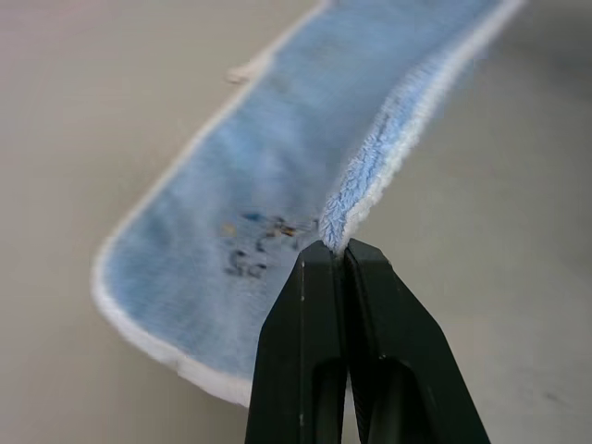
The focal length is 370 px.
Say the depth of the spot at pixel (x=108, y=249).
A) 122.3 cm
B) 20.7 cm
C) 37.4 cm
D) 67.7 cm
B) 20.7 cm
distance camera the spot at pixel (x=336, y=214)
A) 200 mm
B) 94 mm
B) 94 mm
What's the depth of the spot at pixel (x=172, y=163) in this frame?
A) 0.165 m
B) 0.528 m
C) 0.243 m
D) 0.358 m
C) 0.243 m
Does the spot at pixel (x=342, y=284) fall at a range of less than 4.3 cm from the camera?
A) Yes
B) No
B) No
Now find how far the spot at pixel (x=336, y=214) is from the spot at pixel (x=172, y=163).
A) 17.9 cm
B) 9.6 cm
A) 17.9 cm
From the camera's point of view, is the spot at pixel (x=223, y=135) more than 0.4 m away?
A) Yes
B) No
B) No
